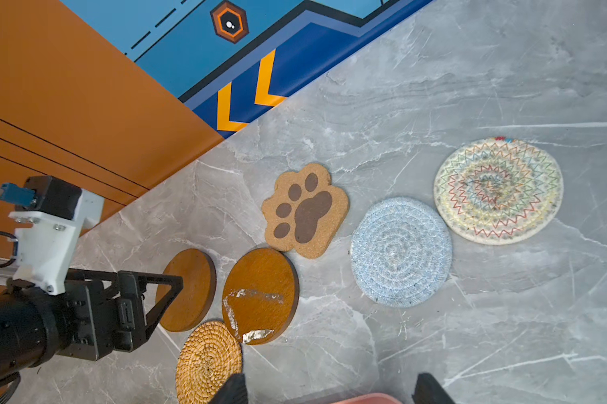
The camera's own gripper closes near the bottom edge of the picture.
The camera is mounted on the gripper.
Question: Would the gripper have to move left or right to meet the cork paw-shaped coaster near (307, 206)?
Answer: left

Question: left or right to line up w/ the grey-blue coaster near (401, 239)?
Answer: right

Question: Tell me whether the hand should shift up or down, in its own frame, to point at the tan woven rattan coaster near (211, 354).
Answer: down

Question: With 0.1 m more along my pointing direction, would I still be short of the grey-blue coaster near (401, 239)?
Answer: yes

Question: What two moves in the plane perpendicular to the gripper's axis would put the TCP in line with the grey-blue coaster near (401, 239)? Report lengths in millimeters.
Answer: right 72 mm, down 44 mm

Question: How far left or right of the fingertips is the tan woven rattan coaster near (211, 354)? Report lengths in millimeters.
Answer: left 152 mm

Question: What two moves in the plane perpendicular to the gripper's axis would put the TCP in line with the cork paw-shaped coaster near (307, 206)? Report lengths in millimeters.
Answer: left 30 mm, down 38 mm

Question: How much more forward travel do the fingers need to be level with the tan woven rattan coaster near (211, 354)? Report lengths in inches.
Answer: approximately 7.1 in

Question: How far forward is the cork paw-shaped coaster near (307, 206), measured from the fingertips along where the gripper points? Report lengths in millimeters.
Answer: approximately 260 mm

